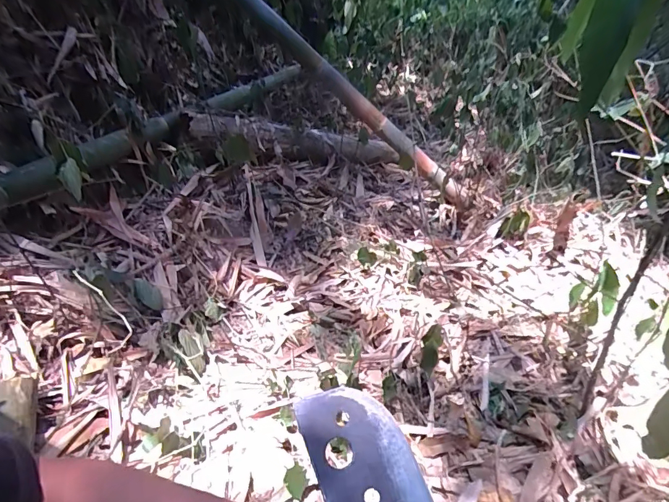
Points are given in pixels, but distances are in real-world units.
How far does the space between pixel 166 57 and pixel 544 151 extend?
205.3 centimetres

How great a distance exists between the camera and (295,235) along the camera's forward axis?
1.345 m

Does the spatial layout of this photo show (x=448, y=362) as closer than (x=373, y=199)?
Yes

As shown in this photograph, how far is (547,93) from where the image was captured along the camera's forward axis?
2.280m

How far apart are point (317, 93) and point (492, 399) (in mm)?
2081

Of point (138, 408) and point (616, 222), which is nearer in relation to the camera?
point (138, 408)

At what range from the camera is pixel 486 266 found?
1364 mm

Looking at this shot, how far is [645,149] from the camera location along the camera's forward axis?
1.701 metres

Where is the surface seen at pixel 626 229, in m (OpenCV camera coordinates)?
(1.202, -0.088, 1.751)

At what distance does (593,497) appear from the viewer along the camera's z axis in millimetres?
829

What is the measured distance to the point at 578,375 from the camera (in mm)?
1017

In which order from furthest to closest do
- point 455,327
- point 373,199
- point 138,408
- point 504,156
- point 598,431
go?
point 504,156, point 373,199, point 455,327, point 598,431, point 138,408

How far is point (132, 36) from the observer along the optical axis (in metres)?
1.534

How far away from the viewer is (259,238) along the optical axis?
1.302 metres

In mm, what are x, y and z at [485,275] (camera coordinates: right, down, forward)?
(469, 76, 1326)

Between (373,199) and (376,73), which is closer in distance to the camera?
(373,199)

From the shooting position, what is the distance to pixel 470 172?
1.968 metres

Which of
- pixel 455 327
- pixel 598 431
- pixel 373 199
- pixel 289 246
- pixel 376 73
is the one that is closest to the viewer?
pixel 598 431

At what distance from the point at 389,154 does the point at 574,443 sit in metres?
1.257

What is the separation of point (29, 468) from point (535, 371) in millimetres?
1003

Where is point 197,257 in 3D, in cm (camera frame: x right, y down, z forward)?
(-37.2, 1.8, 115.5)

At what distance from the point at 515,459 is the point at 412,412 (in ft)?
0.706

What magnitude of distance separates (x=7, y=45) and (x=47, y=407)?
1077 millimetres
